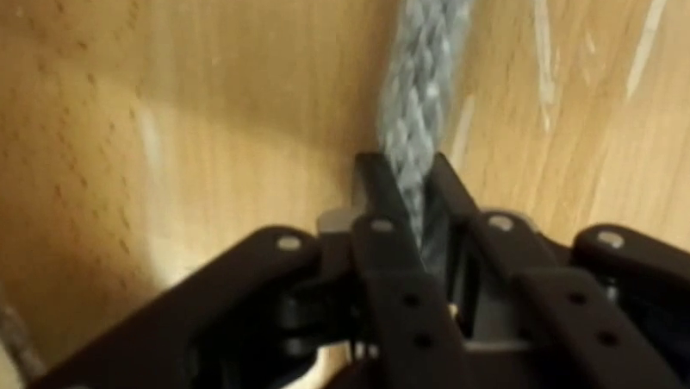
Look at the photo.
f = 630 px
Which is the closer of the two, pixel (205, 232) or pixel (648, 242)? Use a full sentence. Answer: Of the two, pixel (205, 232) and pixel (648, 242), the one nearest the camera is pixel (648, 242).
Compared with pixel (271, 79), is pixel (340, 270) farther from the camera? Answer: no
ok so pixel (541, 53) and pixel (419, 357), which one is further away from the camera in this shot
Use a full sentence. Answer: Comparing pixel (419, 357) and pixel (541, 53), the more distant object is pixel (541, 53).
Please verify whether the lens is less than 43 cm from pixel (637, 56). Answer: yes
